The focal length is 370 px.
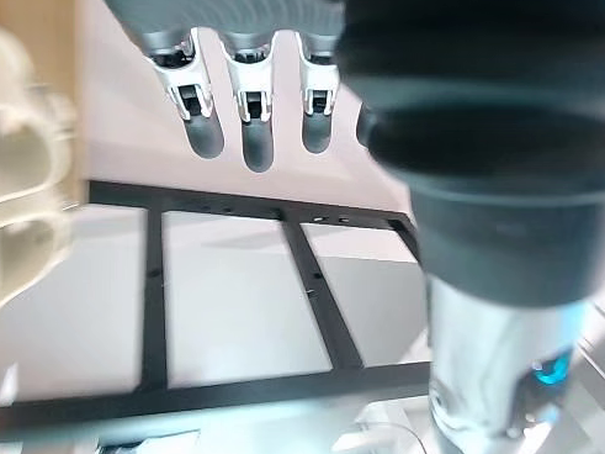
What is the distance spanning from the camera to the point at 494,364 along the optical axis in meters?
0.079

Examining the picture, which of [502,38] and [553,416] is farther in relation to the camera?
[553,416]

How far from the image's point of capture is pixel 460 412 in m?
0.093

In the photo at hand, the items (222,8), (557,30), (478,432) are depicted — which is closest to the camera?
(557,30)

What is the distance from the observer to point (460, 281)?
0.070 meters

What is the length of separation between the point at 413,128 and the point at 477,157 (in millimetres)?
11

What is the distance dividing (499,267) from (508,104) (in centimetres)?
2.6

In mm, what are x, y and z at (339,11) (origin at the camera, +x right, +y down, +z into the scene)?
(7, -42, 71)

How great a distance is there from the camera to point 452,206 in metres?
0.062

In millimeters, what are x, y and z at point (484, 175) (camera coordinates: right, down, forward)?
(27, -8, 55)

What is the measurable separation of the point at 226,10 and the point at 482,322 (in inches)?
3.11

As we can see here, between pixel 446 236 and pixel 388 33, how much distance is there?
35mm

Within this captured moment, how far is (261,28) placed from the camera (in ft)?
0.259

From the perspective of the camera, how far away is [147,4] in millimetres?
73

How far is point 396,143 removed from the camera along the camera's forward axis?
0.203 feet

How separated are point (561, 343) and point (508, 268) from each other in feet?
0.078

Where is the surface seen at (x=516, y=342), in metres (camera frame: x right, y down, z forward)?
(0.041, 0.022, 0.074)

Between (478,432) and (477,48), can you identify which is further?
(478,432)

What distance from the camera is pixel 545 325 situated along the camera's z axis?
0.228ft

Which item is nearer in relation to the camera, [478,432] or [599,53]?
[599,53]

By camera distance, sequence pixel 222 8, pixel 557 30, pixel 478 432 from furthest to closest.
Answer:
1. pixel 478 432
2. pixel 222 8
3. pixel 557 30

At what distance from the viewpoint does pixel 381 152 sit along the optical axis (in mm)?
65
